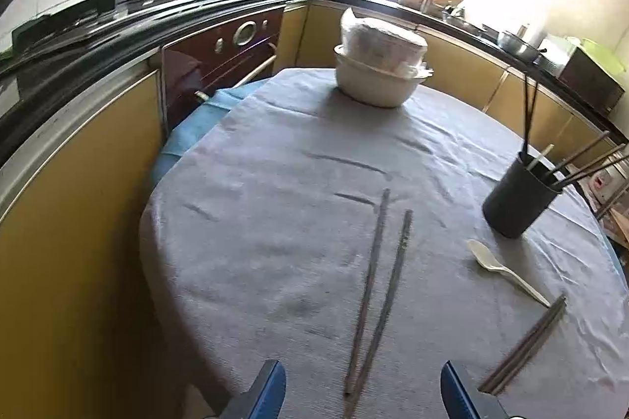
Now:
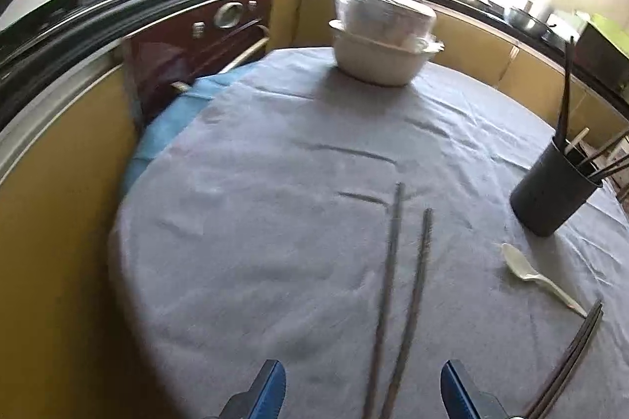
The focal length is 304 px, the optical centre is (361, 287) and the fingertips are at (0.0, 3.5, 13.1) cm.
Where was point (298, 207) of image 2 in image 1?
[301, 202]
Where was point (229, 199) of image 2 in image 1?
[245, 192]
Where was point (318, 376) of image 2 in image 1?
[314, 329]
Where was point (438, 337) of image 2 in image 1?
[412, 308]
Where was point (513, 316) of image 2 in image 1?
[479, 299]
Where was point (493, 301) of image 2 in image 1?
[461, 285]
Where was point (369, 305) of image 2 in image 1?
[356, 279]
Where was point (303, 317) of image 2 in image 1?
[303, 283]
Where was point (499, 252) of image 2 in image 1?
[467, 247]
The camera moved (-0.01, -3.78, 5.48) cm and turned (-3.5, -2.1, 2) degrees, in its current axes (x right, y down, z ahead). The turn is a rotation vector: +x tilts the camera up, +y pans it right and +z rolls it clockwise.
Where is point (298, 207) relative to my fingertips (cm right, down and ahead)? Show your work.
In image 1: (301, 202)
Lens distortion: small
Corrected for the turn = (301, 202) rotated by (3.5, 2.1, -2) degrees = (308, 184)
Disparity in y = 184 - 207 = -23 px
Pixels from centre = 184 - 287 = -103 px
Depth = (focal length * move down - pixels from centre * move ahead) / disparity = (304 * (-3.78) - (-103) * 5.48) / (-23) = (-1149.12 - (-564.44)) / (-23) = -584.68 / (-23) = 25.4 cm
Right of the camera ~ -5.5 cm
Down from the camera ~ -7.1 cm
Offset = (right, down, depth) - fingertips = (-5.5, -7.1, 25.4) - (0.0, 3.5, 13.1) = (-5.5, -10.6, 12.3) cm
If I closed now, would that point be between the fingertips? no
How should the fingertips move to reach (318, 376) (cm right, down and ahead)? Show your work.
In image 1: (314, 329)
Lens distortion: small
Corrected for the turn = (314, 329) rotated by (3.5, 2.1, -2) degrees = (327, 311)
Disparity in y = 311 - 376 = -65 px
Pixels from centre = 311 - 287 = 24 px
Depth = (focal length * move down - pixels from centre * move ahead) / disparity = (304 * (-3.78) - 24 * 5.48) / (-65) = (-1149.12 - 131.52) / (-65) = -1280.64 / (-65) = 19.7 cm
Right of the camera ~ -2.9 cm
Down from the camera ~ 6.0 cm
Offset = (right, down, depth) - fingertips = (-2.9, 6.0, 19.7) - (0.0, 3.5, 13.1) = (-2.9, 2.5, 6.6) cm
If I closed now, would that point be between the fingertips? no
